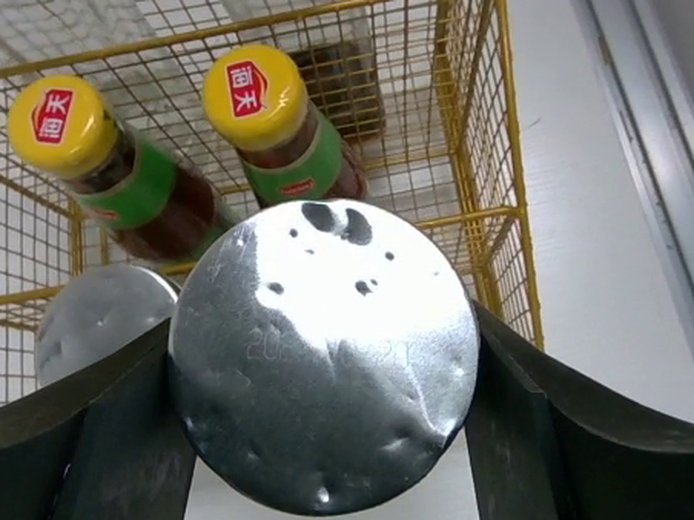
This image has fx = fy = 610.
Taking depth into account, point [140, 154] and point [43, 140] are 38 millimetres apart.
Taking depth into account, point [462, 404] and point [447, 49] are 337 millimetres apart.
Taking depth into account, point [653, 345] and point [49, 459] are 382 millimetres apart.
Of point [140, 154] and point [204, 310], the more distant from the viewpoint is point [140, 154].
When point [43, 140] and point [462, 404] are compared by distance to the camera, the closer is point [462, 404].
